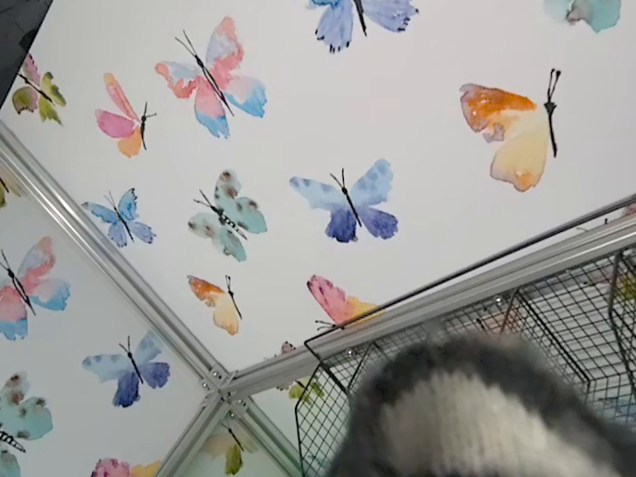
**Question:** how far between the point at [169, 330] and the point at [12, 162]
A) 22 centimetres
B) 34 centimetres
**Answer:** B

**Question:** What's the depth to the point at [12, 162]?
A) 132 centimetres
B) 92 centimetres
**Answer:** B

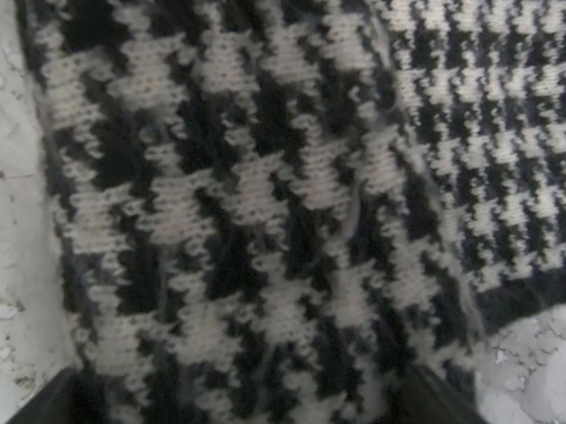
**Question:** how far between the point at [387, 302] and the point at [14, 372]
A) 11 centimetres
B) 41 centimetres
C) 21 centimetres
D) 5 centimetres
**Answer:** A

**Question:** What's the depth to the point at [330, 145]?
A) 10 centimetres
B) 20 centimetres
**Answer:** A

